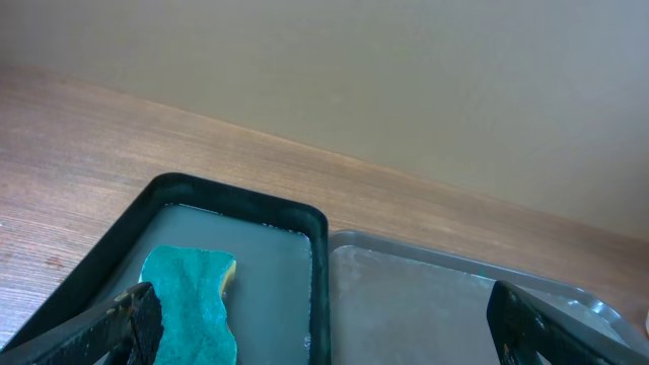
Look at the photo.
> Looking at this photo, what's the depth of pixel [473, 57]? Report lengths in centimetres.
55.5 cm
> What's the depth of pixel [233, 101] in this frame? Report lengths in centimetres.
59.3 cm
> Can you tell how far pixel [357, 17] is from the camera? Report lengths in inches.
20.8 in
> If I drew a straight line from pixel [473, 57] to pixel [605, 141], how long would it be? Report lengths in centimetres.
32.7 cm
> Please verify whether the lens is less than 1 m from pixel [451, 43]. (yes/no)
yes
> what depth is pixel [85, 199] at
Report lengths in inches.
13.3 in
